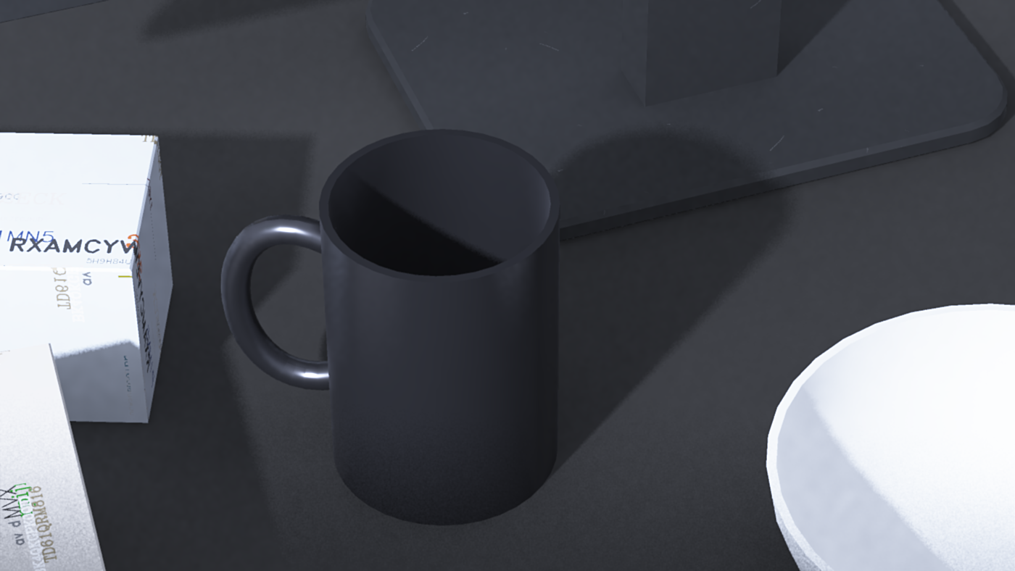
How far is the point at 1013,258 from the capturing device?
114.2cm

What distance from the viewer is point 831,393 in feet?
3.366

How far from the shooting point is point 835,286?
3.709 ft

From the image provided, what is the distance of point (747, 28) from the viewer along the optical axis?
1.188 meters

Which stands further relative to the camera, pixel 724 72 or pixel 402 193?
pixel 724 72

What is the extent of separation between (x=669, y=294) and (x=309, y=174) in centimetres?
15.1

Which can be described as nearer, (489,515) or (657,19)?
(489,515)

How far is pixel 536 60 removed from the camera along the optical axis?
47.94 inches

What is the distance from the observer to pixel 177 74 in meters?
1.229

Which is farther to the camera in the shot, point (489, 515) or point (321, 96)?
point (321, 96)

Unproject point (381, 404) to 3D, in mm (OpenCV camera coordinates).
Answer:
(-41, 39, 1010)

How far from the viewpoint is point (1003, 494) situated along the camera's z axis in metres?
1.042

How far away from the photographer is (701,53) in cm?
118.8

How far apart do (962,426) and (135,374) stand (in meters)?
0.281

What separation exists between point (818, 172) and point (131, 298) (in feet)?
0.921

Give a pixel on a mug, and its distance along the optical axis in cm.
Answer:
(424, 344), 98.7 cm

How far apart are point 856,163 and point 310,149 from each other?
0.208 m

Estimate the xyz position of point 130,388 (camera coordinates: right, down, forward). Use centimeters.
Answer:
(-12.9, 3.5, 106.6)
